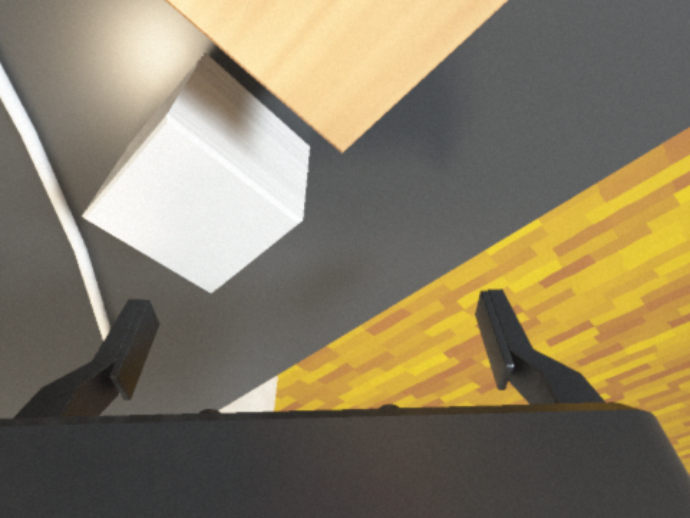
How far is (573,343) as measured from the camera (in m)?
1.43

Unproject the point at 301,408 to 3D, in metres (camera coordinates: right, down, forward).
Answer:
(-0.157, 0.543, 1.684)

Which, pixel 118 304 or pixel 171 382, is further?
pixel 171 382

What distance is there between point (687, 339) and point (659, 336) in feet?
0.32

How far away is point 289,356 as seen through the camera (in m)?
0.23

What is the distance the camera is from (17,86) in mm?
136

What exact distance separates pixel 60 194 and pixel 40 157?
15 mm

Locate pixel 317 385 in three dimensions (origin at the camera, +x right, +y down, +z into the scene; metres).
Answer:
(-0.094, 0.431, 1.582)

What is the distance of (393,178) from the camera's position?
0.519ft

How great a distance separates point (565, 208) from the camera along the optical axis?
108.3cm

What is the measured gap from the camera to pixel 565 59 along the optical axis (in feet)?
0.43

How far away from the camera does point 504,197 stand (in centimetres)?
16.4

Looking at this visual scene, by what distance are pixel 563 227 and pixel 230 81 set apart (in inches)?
44.74

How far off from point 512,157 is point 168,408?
22.1 centimetres

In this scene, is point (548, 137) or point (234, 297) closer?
point (548, 137)

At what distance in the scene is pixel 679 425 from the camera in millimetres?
1793

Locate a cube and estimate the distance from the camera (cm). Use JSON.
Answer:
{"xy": [205, 180], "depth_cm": 11.1}

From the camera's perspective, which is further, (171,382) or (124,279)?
(171,382)
